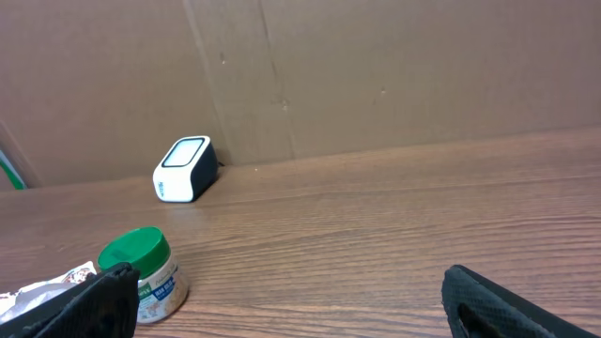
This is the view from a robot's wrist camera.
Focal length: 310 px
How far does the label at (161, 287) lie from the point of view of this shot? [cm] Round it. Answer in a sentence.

The label at (161, 287) sits about 32 centimeters away.

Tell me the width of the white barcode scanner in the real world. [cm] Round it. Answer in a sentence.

I'd put it at 12 centimeters.

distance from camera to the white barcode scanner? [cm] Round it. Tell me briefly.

55 centimeters from the camera.

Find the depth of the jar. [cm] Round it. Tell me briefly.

31 centimeters or so.

